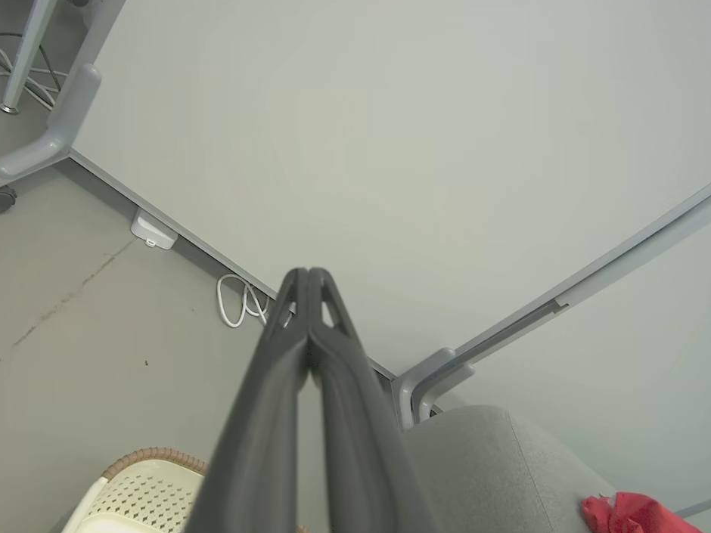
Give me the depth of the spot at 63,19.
Around 110.9 centimeters
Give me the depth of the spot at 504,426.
Around 65.5 centimeters
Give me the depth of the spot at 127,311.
Around 61.8 centimeters
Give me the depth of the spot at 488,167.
Around 69.2 centimeters
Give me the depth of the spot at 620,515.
Around 51.4 centimeters
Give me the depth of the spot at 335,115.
Around 63.3 centimeters
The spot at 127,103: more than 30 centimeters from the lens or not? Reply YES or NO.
YES
